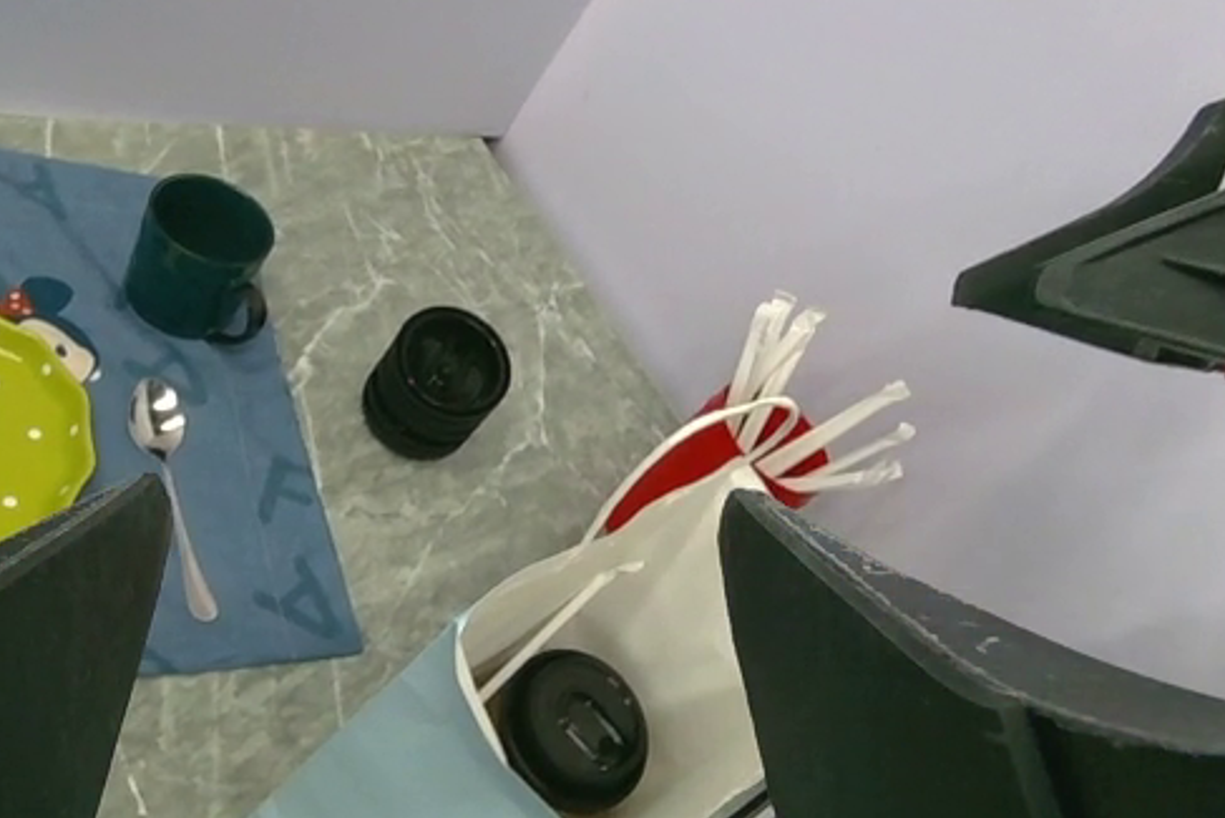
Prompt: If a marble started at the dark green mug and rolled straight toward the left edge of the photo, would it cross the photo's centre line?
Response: No.

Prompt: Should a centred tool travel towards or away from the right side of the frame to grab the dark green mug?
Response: Away from.

